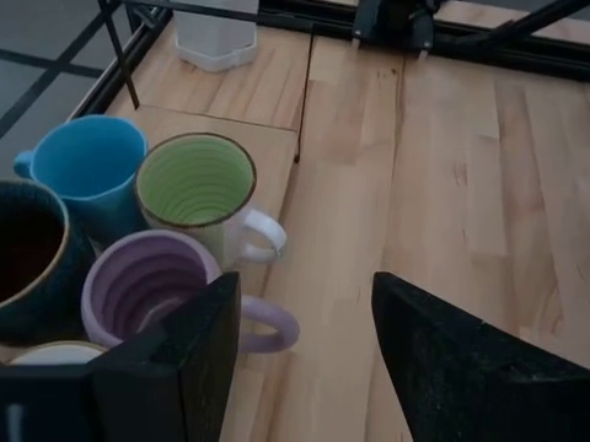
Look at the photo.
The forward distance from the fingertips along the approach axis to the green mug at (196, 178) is 21.7cm.
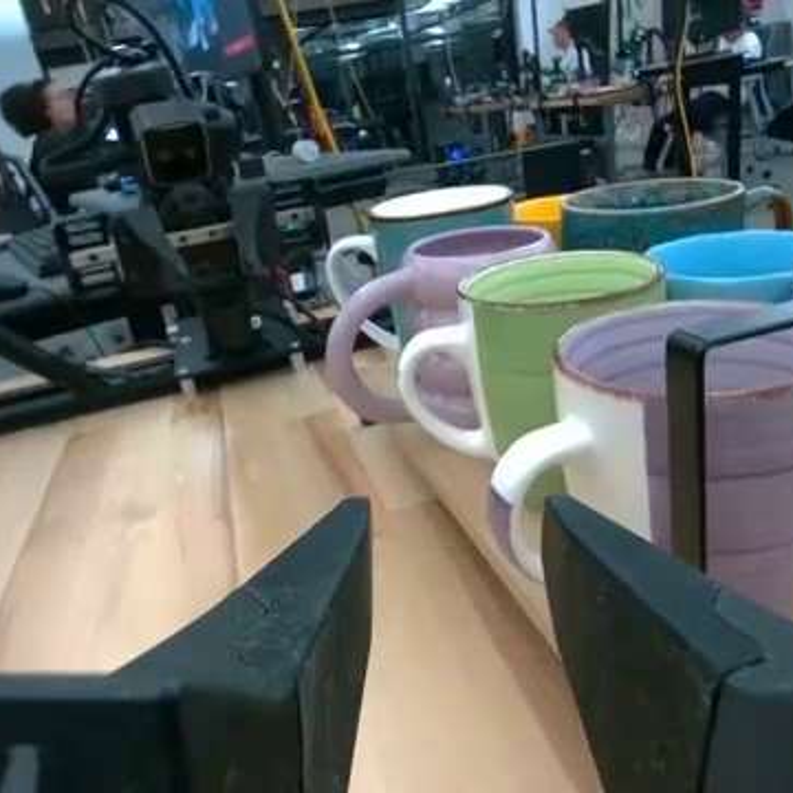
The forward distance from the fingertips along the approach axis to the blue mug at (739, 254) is 26.5cm.
